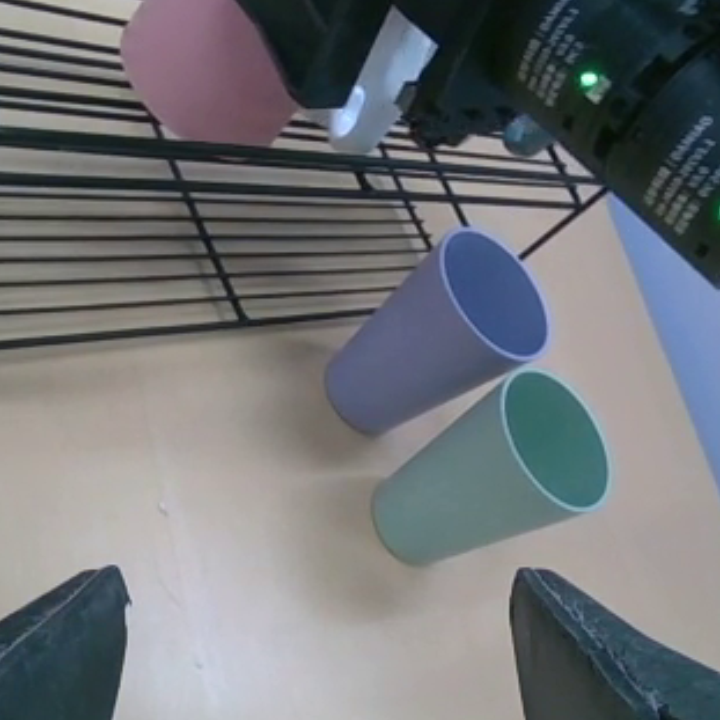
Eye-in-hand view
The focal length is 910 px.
Q: Is the green cup at [473, 473] nearer the camera than the pink cup at [195, 56], or is it the reverse?
A: The pink cup
Q: How far back from the lens is the rack? Roughly is fine.
A: 48 cm
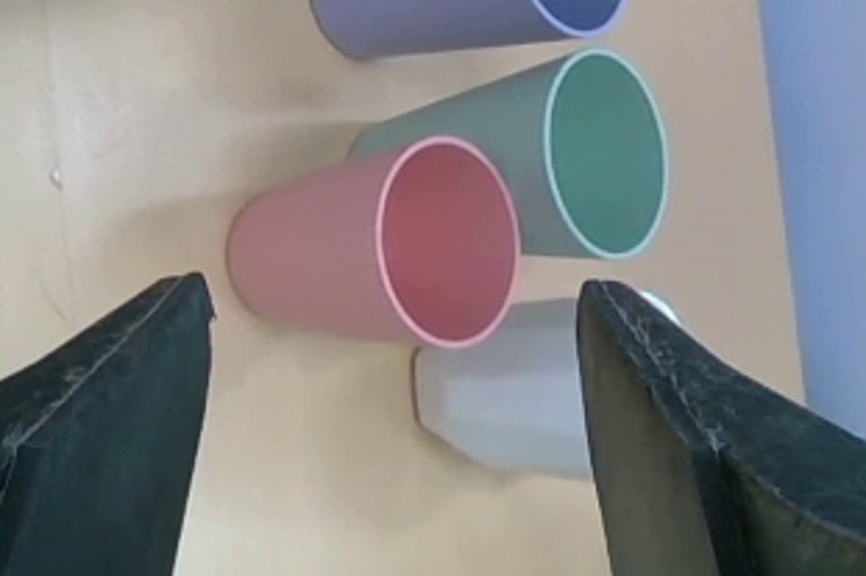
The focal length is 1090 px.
Q: Is the green cup at [600, 134] nearer the camera than the pink cup at [363, 254], or is it the reverse?
A: The pink cup
